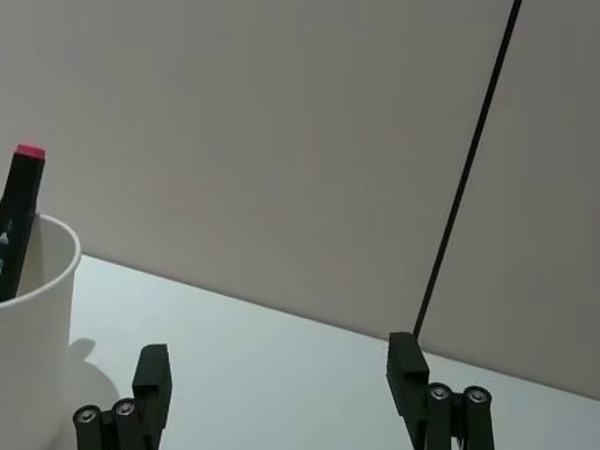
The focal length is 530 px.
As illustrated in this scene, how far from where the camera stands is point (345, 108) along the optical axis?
0.340 metres

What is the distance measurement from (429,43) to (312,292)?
0.650 ft

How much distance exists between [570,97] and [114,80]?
296mm

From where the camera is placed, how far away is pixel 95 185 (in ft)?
1.379

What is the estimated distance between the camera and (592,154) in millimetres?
316

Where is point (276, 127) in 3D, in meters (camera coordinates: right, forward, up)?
(-0.016, 0.358, 0.066)

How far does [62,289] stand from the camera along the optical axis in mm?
242

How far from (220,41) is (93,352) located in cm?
22.6

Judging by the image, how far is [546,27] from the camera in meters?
0.292

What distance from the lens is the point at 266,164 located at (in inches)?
14.64

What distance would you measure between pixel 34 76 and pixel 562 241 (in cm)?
38.9

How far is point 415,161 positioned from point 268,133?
9.9 cm

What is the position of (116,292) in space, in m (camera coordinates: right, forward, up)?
(-0.147, 0.421, -0.054)

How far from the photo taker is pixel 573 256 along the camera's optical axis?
13.63 inches

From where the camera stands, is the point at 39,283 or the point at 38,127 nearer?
the point at 39,283

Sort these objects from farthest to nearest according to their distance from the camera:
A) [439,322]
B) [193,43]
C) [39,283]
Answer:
[439,322]
[193,43]
[39,283]

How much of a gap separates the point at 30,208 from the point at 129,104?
143 mm

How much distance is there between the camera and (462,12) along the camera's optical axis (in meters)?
0.298

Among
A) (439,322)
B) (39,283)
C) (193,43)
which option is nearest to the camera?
(39,283)

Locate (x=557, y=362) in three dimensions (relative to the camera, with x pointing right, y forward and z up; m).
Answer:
(0.179, 0.384, -0.096)

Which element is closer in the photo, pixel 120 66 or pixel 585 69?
pixel 585 69

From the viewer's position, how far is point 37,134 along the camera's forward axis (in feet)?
1.351
